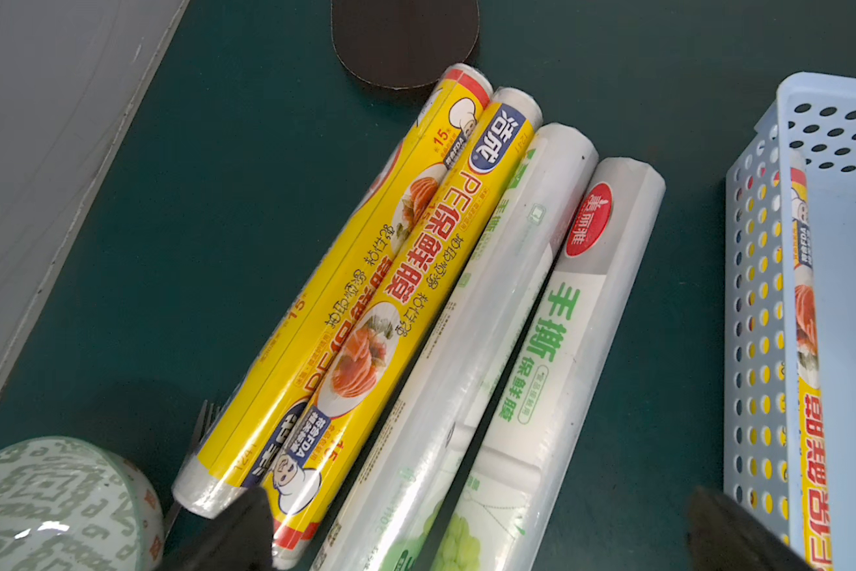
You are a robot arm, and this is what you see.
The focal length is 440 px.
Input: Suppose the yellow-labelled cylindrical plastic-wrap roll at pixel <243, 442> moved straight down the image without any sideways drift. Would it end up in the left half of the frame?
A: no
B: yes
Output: B
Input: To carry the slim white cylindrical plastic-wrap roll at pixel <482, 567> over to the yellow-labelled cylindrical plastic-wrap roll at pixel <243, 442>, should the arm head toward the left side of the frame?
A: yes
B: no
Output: A
